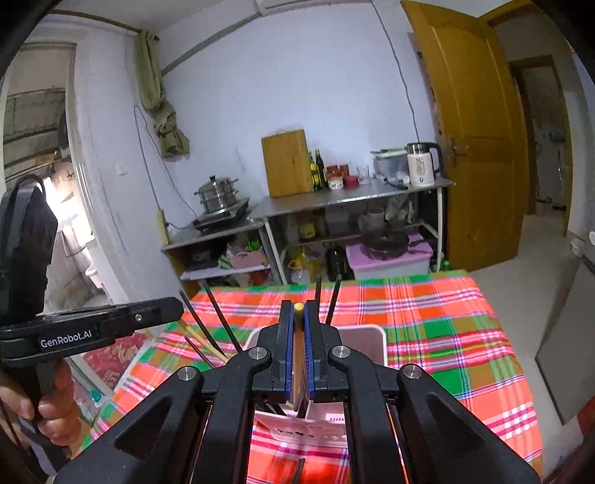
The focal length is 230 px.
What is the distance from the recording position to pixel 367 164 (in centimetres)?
148.8

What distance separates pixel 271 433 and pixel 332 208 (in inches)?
55.98

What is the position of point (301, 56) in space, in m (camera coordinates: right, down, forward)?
(0.041, -1.375, 1.194)

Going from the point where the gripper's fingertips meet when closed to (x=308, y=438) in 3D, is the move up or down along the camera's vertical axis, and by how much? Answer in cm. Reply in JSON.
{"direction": "down", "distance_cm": 20.3}

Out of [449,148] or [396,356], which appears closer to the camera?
[396,356]

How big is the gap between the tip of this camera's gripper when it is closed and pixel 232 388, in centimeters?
7.2

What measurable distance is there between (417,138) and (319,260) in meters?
1.206

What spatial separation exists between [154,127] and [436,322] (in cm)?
194.9

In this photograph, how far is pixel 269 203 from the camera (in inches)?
58.16

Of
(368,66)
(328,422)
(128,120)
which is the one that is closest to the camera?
(328,422)

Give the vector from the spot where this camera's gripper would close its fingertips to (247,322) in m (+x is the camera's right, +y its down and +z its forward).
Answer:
(-0.110, 0.126, 0.363)

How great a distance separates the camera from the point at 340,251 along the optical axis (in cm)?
167.9

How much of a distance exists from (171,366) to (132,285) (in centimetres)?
104.0

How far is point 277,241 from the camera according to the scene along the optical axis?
4.603 ft

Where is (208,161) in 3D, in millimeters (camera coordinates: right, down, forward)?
(-677, -684, 1585)

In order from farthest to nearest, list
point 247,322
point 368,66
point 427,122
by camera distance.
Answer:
point 427,122 > point 368,66 > point 247,322

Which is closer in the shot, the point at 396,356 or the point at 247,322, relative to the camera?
the point at 396,356

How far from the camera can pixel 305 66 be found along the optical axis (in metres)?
1.233

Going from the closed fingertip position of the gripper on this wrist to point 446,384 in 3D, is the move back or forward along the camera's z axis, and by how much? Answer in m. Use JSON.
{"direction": "forward", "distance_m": 0.101}

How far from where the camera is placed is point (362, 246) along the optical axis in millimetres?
1494

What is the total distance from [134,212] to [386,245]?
1.567 meters

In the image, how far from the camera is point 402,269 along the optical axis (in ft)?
4.190

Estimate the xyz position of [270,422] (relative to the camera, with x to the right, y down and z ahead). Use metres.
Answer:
(-0.029, 0.194, 0.203)

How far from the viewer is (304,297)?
538 mm

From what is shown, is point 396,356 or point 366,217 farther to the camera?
point 366,217

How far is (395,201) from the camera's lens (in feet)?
4.697

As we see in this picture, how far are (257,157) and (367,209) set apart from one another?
2.873ft
